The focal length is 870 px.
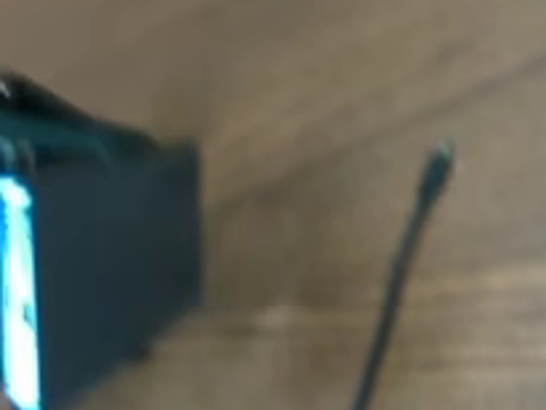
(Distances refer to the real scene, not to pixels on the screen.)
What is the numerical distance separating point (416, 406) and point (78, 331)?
0.179 m

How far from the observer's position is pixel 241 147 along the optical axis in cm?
52.9

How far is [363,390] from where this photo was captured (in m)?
0.418

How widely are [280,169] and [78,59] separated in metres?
0.246

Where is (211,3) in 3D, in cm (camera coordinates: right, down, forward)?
(-3.6, -13.0, 58.9)

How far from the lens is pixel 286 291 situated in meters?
0.471

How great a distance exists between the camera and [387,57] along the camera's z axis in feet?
1.537

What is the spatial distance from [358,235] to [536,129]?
10.9cm

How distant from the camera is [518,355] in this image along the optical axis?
36.6 centimetres

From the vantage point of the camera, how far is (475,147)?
0.412 m

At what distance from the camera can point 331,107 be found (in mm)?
487

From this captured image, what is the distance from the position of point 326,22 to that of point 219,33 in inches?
3.55

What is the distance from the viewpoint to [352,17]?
19.49 inches

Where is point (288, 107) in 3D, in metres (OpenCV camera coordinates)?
(0.011, -0.056, 0.511)

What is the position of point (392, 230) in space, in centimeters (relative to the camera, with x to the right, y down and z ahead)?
(6.1, 1.3, 43.3)

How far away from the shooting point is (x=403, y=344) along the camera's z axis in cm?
40.9

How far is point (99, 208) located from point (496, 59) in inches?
8.65
